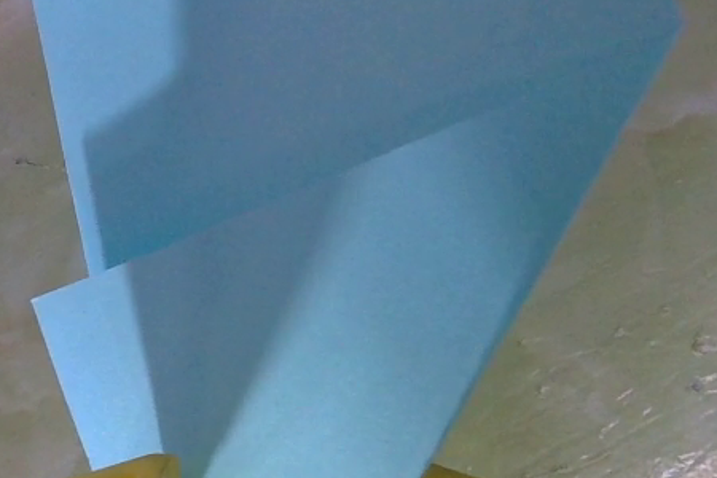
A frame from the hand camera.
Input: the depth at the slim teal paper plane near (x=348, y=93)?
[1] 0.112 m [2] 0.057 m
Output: 1
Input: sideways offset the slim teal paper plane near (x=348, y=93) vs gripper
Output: Right: 0.012 m.
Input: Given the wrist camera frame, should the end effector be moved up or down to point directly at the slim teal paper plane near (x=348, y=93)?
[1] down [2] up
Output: 2
